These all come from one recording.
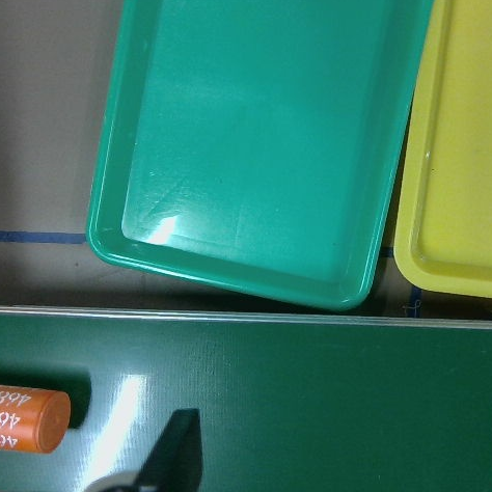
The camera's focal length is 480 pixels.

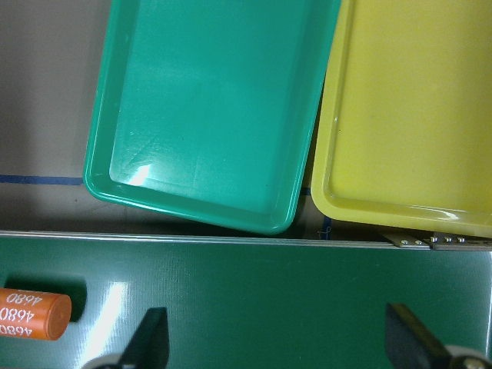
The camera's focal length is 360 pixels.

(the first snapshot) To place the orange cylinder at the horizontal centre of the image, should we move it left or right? right
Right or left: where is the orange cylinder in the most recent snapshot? left
